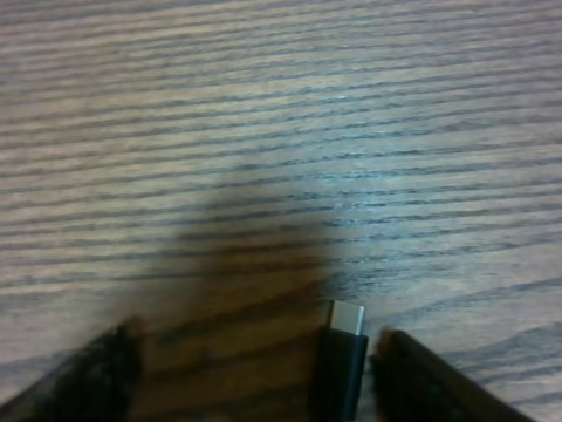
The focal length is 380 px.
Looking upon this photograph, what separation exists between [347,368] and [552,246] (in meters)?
0.064

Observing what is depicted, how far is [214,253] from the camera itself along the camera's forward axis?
0.105 metres

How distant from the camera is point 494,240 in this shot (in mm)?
105

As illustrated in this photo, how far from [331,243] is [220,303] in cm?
3.5

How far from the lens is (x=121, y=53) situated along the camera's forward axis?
11.3cm

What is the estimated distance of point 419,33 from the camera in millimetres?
112

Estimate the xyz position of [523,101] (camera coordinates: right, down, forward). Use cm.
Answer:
(6.8, -3.1, 10.9)

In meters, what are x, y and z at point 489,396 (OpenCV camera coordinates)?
(0.034, 0.031, 0.064)

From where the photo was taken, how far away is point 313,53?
112 millimetres

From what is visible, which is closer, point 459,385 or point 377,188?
point 459,385

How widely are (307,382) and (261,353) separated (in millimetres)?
14

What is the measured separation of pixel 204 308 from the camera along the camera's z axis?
0.339 ft

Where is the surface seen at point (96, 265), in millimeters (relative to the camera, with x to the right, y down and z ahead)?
(-52, 15, 105)

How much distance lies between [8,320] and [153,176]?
0.190ft

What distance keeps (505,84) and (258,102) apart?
0.071 meters

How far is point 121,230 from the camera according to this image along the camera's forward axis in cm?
10.6

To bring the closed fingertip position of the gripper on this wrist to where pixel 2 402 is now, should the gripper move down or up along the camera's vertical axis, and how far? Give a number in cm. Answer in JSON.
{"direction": "down", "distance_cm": 1.9}

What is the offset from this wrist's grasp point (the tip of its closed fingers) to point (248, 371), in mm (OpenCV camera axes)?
(-4, 8, 6)

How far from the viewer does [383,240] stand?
0.345 ft

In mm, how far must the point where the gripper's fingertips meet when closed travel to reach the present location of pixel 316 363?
15

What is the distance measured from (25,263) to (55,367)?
0.031 meters

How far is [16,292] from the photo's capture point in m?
0.105

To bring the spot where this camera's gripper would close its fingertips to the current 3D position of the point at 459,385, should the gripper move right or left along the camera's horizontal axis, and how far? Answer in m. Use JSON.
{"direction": "right", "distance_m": 0.035}

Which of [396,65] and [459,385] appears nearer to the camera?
[459,385]

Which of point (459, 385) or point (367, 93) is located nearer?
point (459, 385)
